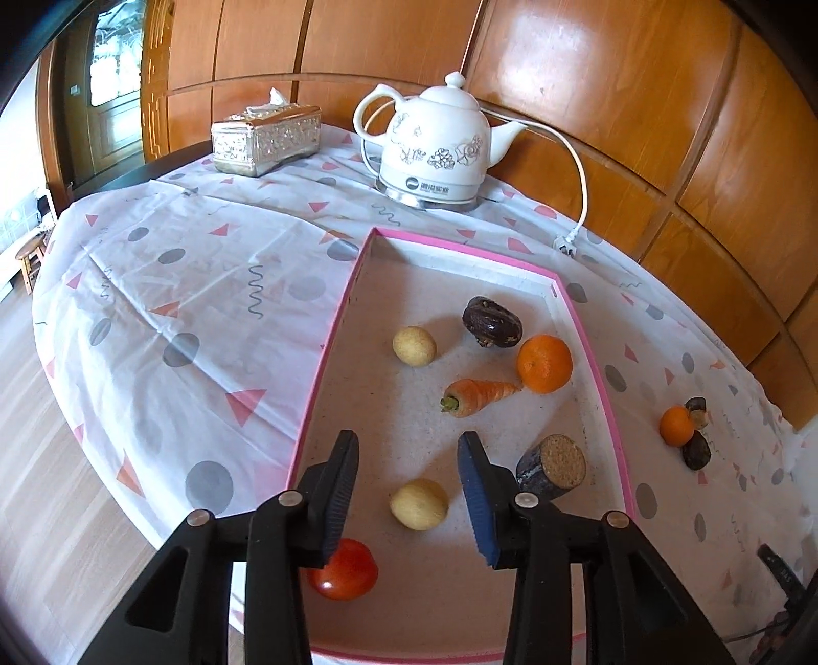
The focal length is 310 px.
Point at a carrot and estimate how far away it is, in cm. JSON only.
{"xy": [478, 397], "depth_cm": 17.8}
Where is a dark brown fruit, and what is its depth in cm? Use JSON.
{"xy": [492, 323], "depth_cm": 20.5}
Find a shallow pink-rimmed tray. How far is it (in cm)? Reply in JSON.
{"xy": [569, 409], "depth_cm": 20.9}
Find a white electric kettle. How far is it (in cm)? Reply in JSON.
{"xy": [435, 149], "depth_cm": 31.9}
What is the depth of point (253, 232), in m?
0.28
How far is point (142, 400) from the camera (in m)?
0.15
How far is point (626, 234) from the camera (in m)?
0.40
